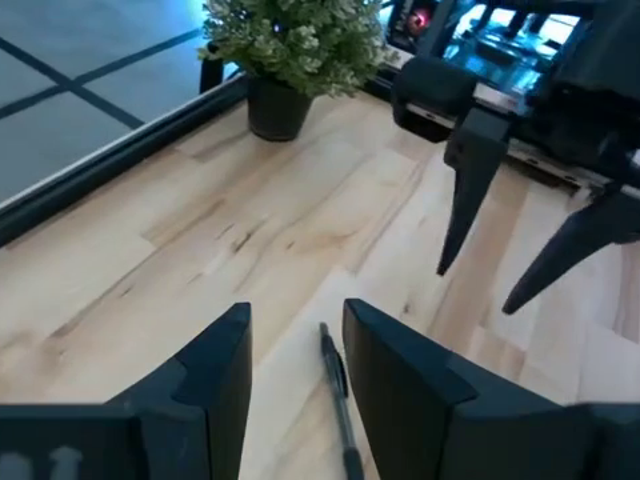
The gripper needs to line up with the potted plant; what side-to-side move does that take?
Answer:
0.029 m to the right
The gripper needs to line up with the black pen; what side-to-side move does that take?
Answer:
0.050 m to the right
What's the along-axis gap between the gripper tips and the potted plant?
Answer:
roughly 0.313 m
